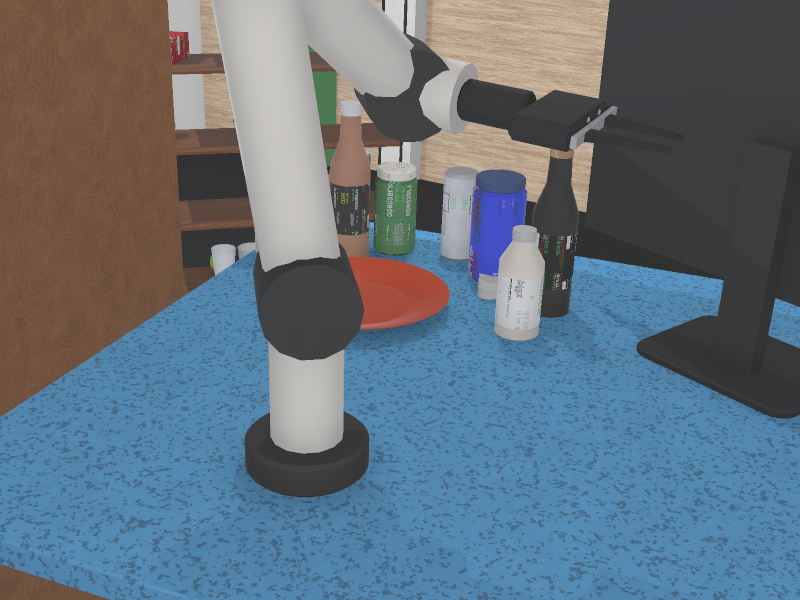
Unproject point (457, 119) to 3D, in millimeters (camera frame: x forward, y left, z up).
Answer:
(1037, -58, 182)

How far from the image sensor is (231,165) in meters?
4.862

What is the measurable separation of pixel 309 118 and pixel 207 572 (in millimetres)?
393

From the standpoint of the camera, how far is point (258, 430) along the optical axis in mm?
1016

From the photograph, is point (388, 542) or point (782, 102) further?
point (782, 102)

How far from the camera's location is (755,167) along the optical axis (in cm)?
114.6

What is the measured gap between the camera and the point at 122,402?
1.128 metres

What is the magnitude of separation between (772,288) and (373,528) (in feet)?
1.841

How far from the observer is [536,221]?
4.368 feet

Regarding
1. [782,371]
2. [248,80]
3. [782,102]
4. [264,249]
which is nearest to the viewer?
[248,80]

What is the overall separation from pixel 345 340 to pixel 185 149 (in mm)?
1946

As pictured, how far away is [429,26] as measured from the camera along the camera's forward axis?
4469 mm

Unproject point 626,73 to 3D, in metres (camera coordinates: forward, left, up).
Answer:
(1.289, -0.284, 0.284)

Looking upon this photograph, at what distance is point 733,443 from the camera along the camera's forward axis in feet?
3.576

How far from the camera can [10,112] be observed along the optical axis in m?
1.403

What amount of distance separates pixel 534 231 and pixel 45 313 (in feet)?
2.496

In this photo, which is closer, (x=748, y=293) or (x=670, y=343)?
(x=748, y=293)

